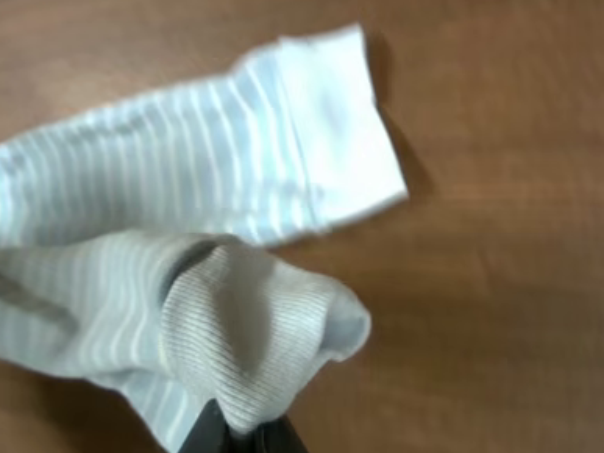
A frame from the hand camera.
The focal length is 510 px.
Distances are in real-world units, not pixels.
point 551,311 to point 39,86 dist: 10.2 inches
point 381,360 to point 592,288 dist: 3.0 inches
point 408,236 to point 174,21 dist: 5.6 inches
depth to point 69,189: 9.7 inches
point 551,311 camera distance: 7.1 inches
